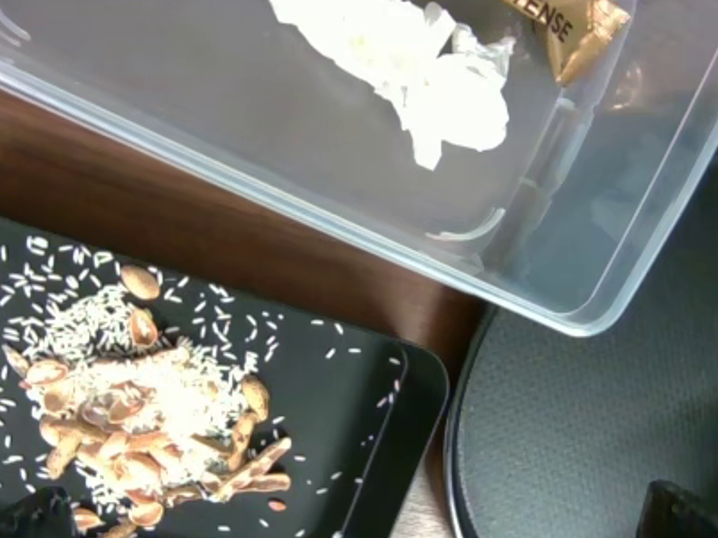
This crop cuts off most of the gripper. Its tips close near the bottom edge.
### The brown-and-gold wrapper is how far from the camera?
1. 127 cm
2. 60 cm
3. 28 cm
3

### Which side would I find the brown-and-gold wrapper on relative to my fingers, left or right?
1. right
2. left
1

### in the cam frame, jaws up or down toward the brown-and-gold wrapper
1. up
2. down
1

